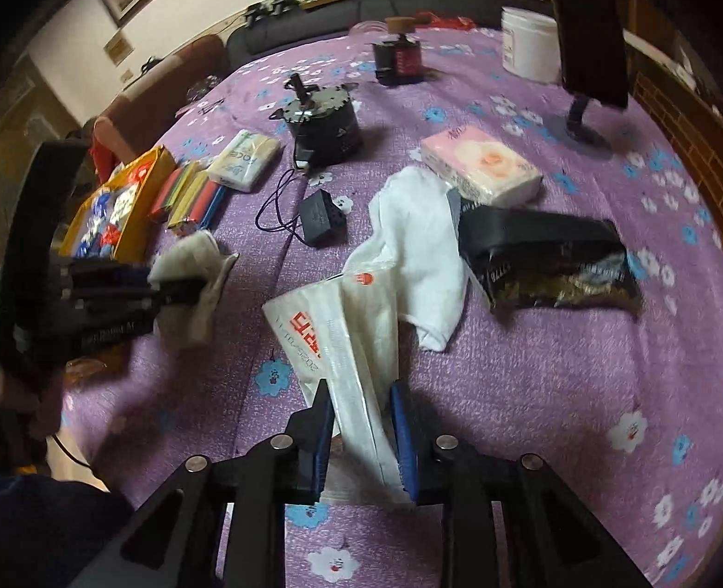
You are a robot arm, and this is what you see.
the point at (229, 333) distance to camera (mm): 172
lens-to-point at (441, 114) distance (mm): 229
the point at (409, 235) camera depth (mm): 154
depth to the point at (344, 152) (mm): 219
nearest pick (the point at (442, 449), the point at (244, 357)): point at (442, 449)
the point at (408, 259) z-depth (mm): 151
